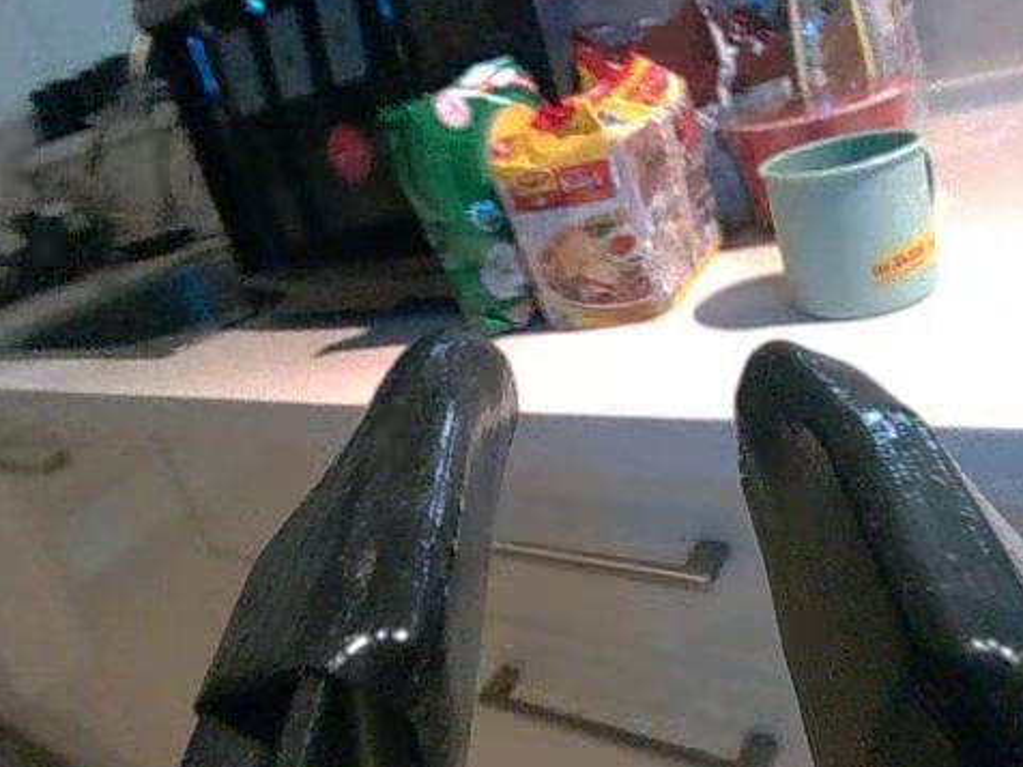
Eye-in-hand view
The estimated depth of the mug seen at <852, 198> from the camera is 42 centimeters.
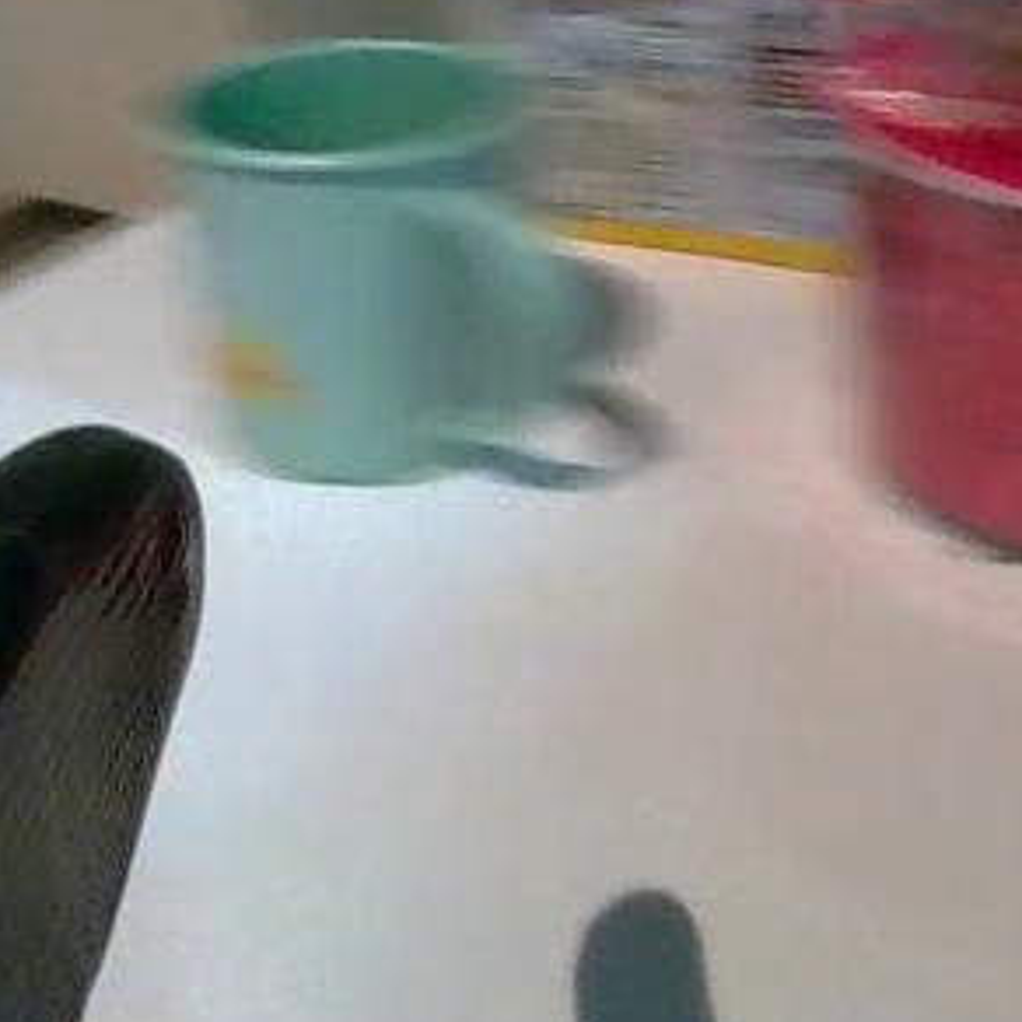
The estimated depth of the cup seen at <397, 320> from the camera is 29 centimeters.
